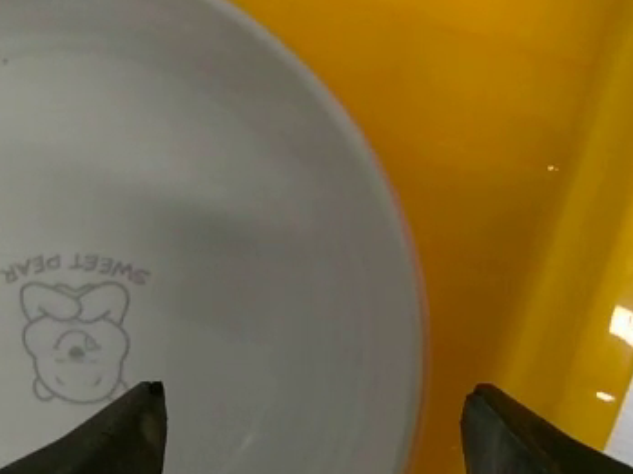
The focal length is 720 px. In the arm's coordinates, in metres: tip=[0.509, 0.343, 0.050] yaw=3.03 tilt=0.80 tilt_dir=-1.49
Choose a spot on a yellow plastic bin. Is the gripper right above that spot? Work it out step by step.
Yellow plastic bin: pixel (537, 24)
Spot straight below the gripper: (342, 369)
Gap right in the picture: about 0.049 m
Gap up in the picture: about 0.089 m
Picture right, in the arm's axes = (cos(yaw), sin(yaw)) = (cos(3.03), sin(3.03)) = (-0.994, 0.111)
Picture up, in the arm's axes = (-sin(yaw), cos(yaw)) = (-0.111, -0.994)
Move = gap right * picture right + gap up * picture up = 0.049 * (-0.994, 0.111) + 0.089 * (-0.111, -0.994) = (-0.059, -0.083) m
New position = tip + move = (0.509, 0.343) + (-0.059, -0.083) = (0.450, 0.260) m
Distance to move = sqrt((-0.059)^2 + (-0.083)^2) = 0.102 m
Lined up (within 0.02 m)? 0.102 >= 0.02, so no
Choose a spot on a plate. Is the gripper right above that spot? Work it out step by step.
Plate: pixel (37, 182)
Spot straight below the gripper: (342, 369)
Gap right in the picture: about -0.084 m
Gap up in the picture: about 0.050 m
Picture right, in the arm's axes = (cos(yaw), sin(yaw)) = (cos(3.03), sin(3.03)) = (-0.994, 0.111)
Picture up, in the arm's axes = (-sin(yaw), cos(yaw)) = (-0.111, -0.994)
Move = gap right * picture right + gap up * picture up = -0.084 * (-0.994, 0.111) + 0.050 * (-0.111, -0.994) = (0.078, -0.059) m
New position = tip + move = (0.509, 0.343) + (0.078, -0.059) = (0.587, 0.284) m
Distance to move = sqrt(0.078^2 + (-0.059)^2) = 0.098 m
Lined up (within 0.02 m)? 0.098 >= 0.02, so no
